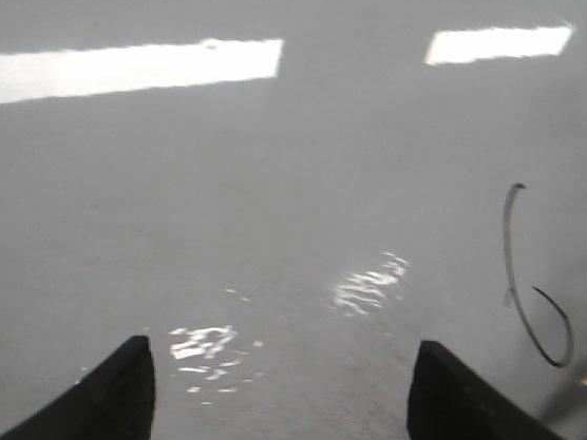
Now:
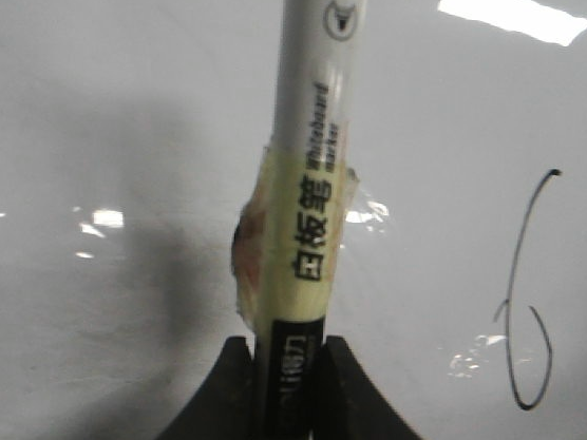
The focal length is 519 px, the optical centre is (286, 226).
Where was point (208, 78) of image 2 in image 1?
[253, 213]
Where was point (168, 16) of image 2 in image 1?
[220, 187]
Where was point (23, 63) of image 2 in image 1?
[156, 242]
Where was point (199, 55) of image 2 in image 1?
[243, 202]
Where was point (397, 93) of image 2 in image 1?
[371, 177]
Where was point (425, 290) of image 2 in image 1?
[440, 299]
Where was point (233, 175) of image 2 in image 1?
[286, 264]
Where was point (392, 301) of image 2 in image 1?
[418, 313]
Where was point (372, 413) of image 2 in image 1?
on the gripper
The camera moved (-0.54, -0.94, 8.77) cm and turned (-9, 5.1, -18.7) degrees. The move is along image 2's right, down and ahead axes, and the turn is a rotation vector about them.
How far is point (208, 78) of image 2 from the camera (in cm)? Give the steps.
Same point in image 1: (253, 213)
Lens distortion: small
Without the rotation = (253, 213) rotated by (9, -5.1, 18.7) degrees = (226, 113)
Shift in y = 113 − 78 = 35 px
Pixels from centre = 113 − 226 = -113 px
Depth = (focal length × move down − pixels from centre × move ahead) / shift = (519 × (-0.94) − (-113) × 8.77) / 35 = (-487.86 − (-991.01)) / 35 = 503.15 / 35 = 14.4 cm
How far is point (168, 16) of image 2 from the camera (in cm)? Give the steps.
Same point in image 1: (220, 187)
Lens distortion: small
Without the rotation = (220, 187) rotated by (9, -5.1, 18.7) degrees = (201, 76)
Shift in y = 76 − 16 = 60 px
Pixels from centre = 76 − 226 = -150 px
Depth = (focal length × move down − pixels from centre × move ahead) / shift = (519 × (-0.94) − (-150) × 8.77) / 60 = (-487.86 − (-1315.5)) / 60 = 827.64 / 60 = 13.8 cm
